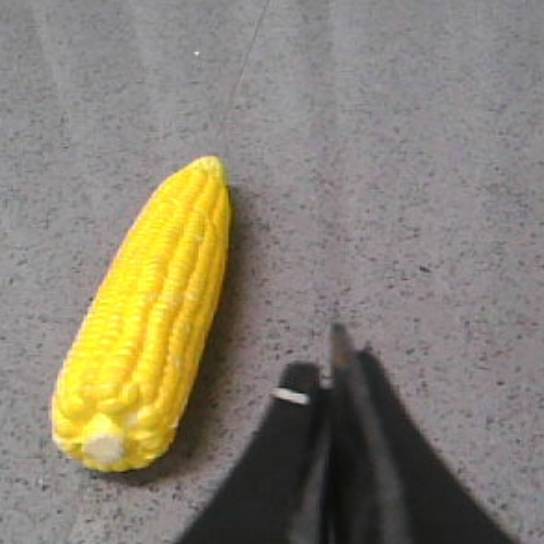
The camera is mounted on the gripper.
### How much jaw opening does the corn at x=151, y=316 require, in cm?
Probably around 4.6 cm.

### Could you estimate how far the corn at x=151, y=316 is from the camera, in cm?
The corn at x=151, y=316 sits about 34.5 cm away.

